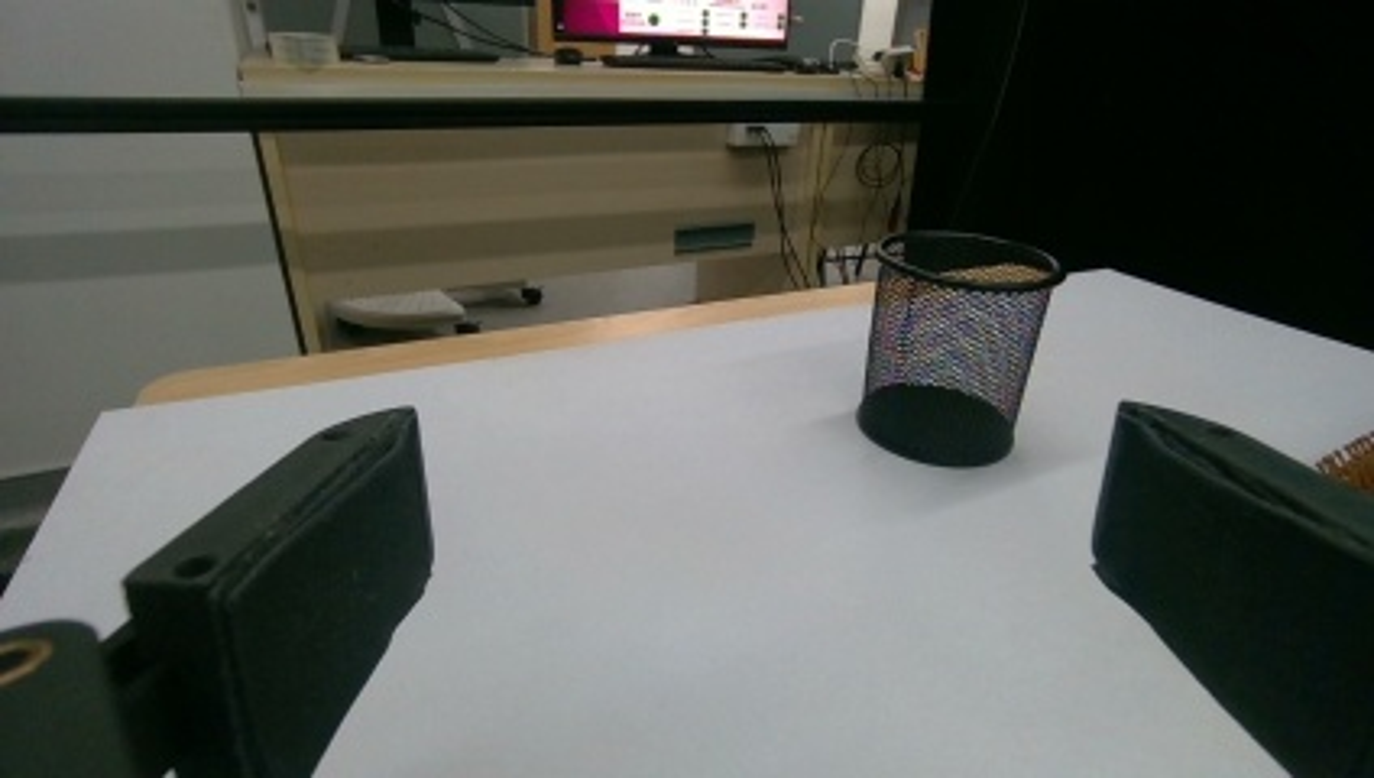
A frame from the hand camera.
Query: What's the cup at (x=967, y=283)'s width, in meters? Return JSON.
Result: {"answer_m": 0.076}
